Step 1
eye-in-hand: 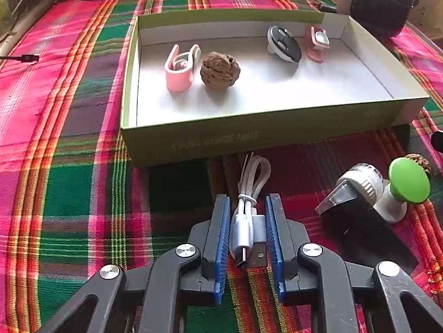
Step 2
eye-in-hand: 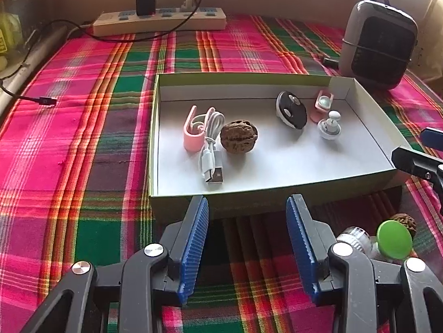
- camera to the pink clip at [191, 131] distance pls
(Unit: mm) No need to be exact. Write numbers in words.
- Two hundred twenty-four millimetres.
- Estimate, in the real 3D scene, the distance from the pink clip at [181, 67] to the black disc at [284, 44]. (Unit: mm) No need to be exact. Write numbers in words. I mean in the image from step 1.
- Ninety-nine millimetres.
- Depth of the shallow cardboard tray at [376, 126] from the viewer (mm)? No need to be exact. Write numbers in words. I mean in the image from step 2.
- Two hundred sixty-eight millimetres.
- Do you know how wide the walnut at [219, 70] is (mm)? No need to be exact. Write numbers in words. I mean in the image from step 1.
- Thirty millimetres.
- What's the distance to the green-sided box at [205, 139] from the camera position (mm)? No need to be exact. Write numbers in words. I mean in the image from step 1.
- One hundred forty-two millimetres.
